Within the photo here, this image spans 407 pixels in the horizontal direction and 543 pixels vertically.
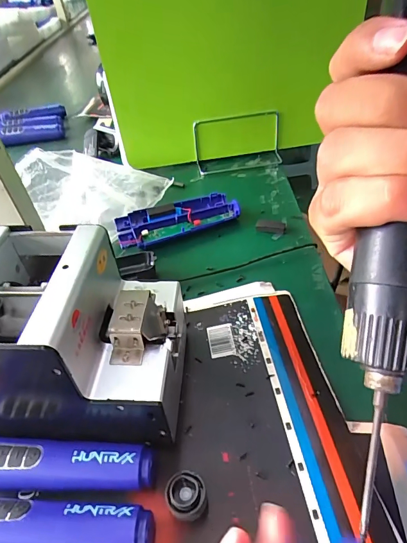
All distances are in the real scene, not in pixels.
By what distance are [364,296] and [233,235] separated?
1.242 feet

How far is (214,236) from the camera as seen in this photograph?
0.519 m

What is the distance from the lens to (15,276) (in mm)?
324

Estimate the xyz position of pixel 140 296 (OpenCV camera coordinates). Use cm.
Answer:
(-5.2, 2.1, 30.9)

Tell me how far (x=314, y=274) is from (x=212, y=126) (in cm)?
33.6

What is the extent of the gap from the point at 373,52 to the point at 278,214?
0.405 m

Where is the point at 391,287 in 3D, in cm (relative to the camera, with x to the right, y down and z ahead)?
(6.9, 0.6, 13.6)

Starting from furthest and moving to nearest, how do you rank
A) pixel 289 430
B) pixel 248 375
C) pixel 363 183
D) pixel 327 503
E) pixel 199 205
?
pixel 199 205 → pixel 248 375 → pixel 289 430 → pixel 327 503 → pixel 363 183

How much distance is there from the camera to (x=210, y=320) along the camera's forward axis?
0.408 metres

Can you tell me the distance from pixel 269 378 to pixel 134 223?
0.305 metres

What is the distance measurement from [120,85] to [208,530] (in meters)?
0.503

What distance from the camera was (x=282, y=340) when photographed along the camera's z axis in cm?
37.6

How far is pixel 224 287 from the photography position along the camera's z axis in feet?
1.459

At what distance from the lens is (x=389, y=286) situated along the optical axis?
13.6 centimetres

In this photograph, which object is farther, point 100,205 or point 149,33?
point 100,205

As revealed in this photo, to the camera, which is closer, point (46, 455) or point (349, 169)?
point (349, 169)

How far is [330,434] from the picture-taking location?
0.306 m

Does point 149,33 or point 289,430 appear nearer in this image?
point 289,430

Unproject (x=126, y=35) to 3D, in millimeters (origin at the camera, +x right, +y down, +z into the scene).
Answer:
(-82, -251, 393)

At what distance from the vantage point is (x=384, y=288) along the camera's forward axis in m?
0.137

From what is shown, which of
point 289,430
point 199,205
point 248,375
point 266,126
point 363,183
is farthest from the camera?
point 266,126

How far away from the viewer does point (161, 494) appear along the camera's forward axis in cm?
29.1

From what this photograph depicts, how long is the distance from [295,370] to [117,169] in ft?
1.505
